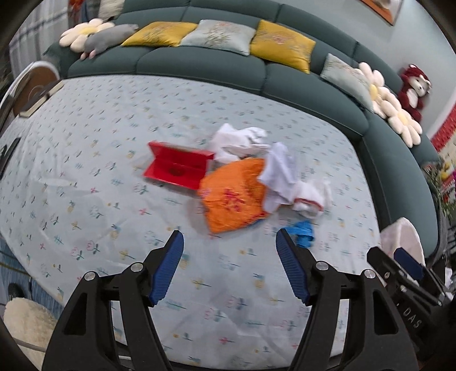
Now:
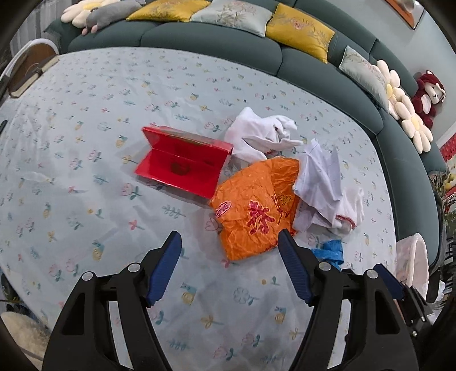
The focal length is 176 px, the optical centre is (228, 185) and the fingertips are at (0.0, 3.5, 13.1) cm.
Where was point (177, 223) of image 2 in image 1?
[175, 209]
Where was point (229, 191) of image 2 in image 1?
[209, 183]
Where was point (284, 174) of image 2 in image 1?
[254, 170]
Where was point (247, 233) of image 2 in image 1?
[224, 211]
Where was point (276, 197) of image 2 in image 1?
[248, 186]
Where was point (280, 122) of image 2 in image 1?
[253, 132]
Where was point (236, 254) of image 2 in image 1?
[217, 226]
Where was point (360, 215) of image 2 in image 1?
[328, 200]
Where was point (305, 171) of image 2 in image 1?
[268, 165]
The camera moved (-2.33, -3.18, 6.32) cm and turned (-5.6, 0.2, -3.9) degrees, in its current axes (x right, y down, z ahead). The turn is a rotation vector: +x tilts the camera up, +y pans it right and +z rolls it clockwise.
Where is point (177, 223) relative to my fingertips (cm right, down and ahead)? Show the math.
Match in image 1: (175, 209)
Lens distortion: small
Without the rotation = (175, 209) rotated by (5.6, -0.2, 3.9) degrees = (174, 188)
Shift in y = 188 − 223 = -35 px
Pixels from centre = 188 − 185 = 3 px
Depth = (focal length × move down − pixels from centre × move ahead) / shift = (176 × (-3.18) − 3 × 6.32) / (-35) = (-559.68 − 18.96) / (-35) = -578.64 / (-35) = 16.5 cm
Right of the camera ≈ -5.0 cm
Down from the camera ≈ 3.7 cm
Offset = (right, down, depth) − fingertips = (-5.0, 3.7, 16.5) − (0.0, 3.5, 13.1) = (-5.0, 0.2, 3.4) cm
If I closed now, would that point be between the fingertips? no
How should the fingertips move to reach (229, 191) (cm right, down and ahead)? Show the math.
Match in image 1: (209, 183)
Lens distortion: small
Without the rotation = (209, 183) rotated by (5.6, -0.2, 3.9) degrees = (209, 164)
Shift in y = 164 − 191 = -27 px
Pixels from centre = 164 − 185 = -21 px
Depth = (focal length × move down − pixels from centre × move ahead) / shift = (176 × (-3.18) − (-21) × 6.32) / (-27) = (-559.68 − (-132.72)) / (-27) = -426.96 / (-27) = 15.8 cm
Right of the camera = (x − centre x) × depth / focal length = (229 − 228) × 15.8 / 176 = 0.1 cm
Down from the camera = (y − centre y) × depth / focal length = (191 − 185) × 15.8 / 176 = 0.5 cm
Offset = (right, down, depth) − fingertips = (0.1, 0.5, 15.8) − (0.0, 3.5, 13.1) = (0.1, -3.0, 2.7) cm
If I closed now, would that point be between the fingertips? no
